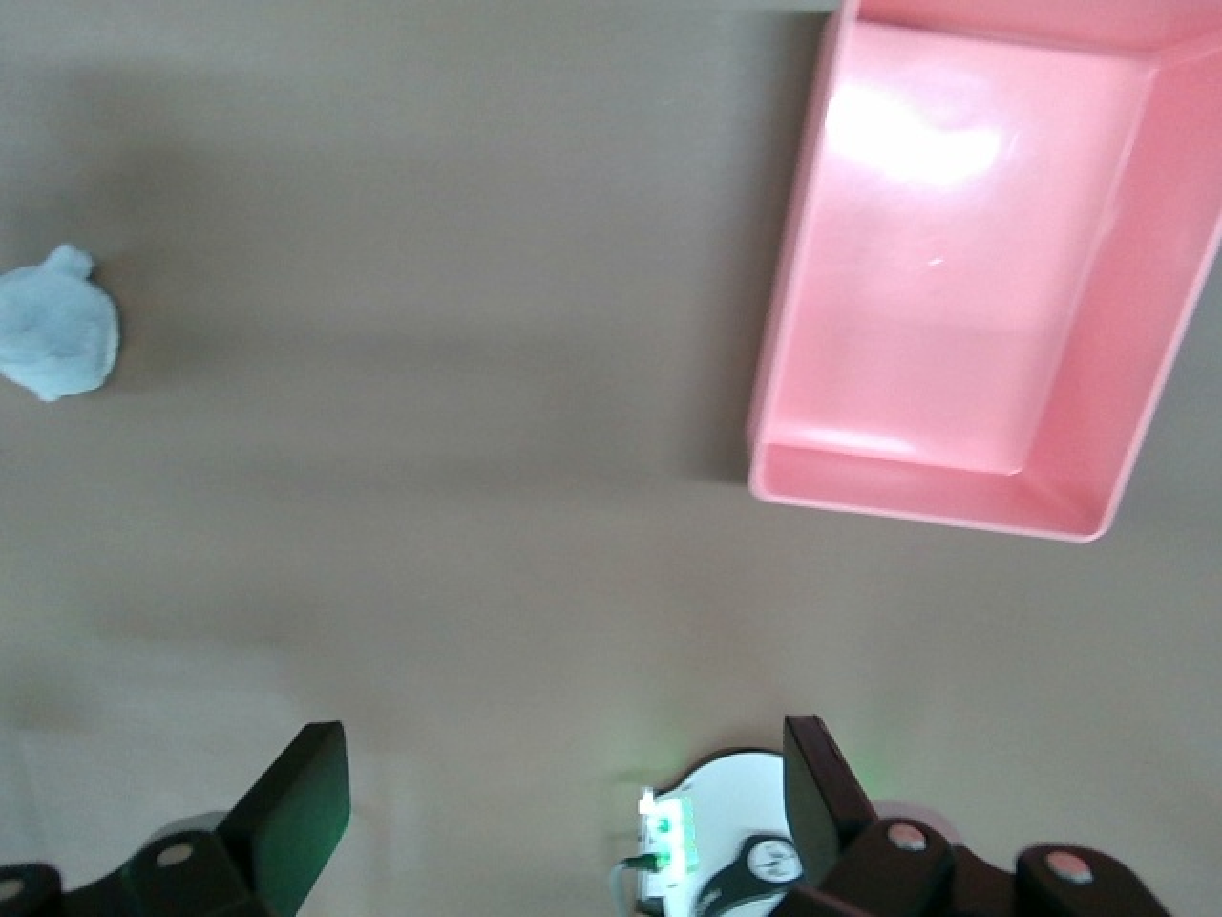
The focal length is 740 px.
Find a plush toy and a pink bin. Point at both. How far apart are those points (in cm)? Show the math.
Plush toy: pixel (58, 319), depth ≈ 53.7 cm
Pink bin: pixel (1007, 214), depth ≈ 51.6 cm
Offset across the image ≈ 68.8 cm
Depth offset = 53.7 - 51.6 = 2.1 cm
Straight-line distance = sqrt(offset across the image^2 + depth offset^2) = sqrt(68.8^2 + 2.1^2) = 68.8 cm
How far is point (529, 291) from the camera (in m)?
0.55
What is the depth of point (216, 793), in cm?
73.4
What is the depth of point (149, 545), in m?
0.64
